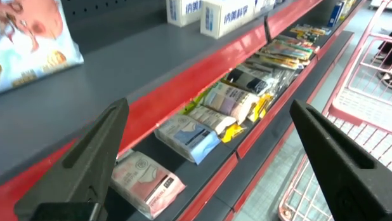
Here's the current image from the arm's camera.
the similar printed pack seen at (24,41) further than 10 centimetres from cam
Yes or no?
yes
does the spot at pixel (299,46) sit closer to the lens than the top shelf seen at (182,92) does
Yes or no?
no
What's the depth of the spot at pixel (348,166) in this frame?
roughly 8.0 centimetres
is the spot at pixel (301,153) further away than 90 centimetres from cam
Yes or no?
yes
